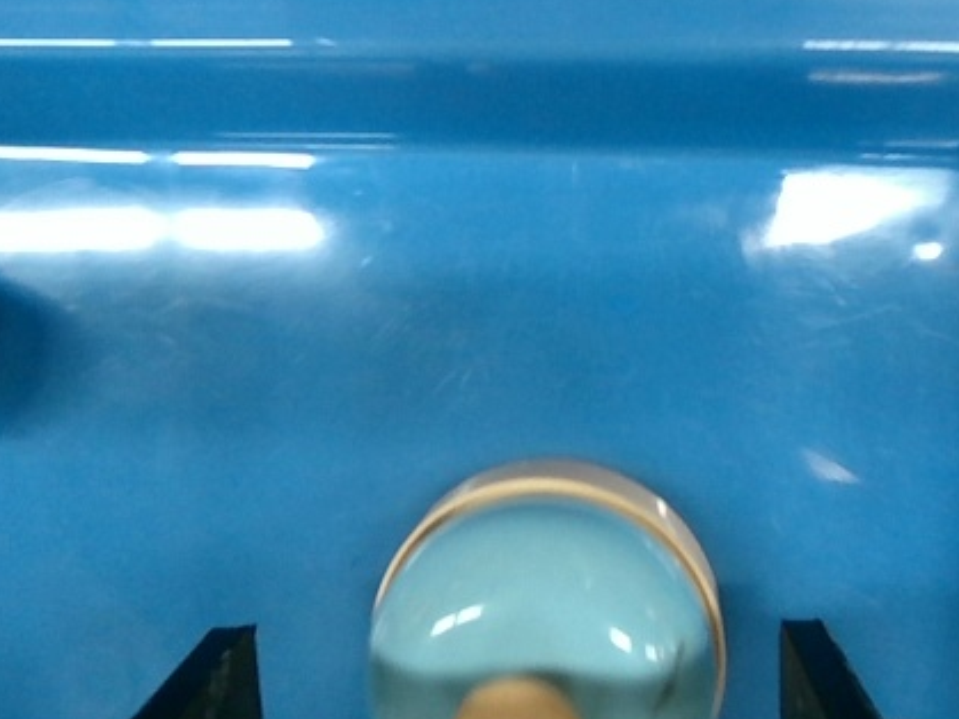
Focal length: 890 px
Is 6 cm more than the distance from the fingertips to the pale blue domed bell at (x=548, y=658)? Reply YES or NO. YES
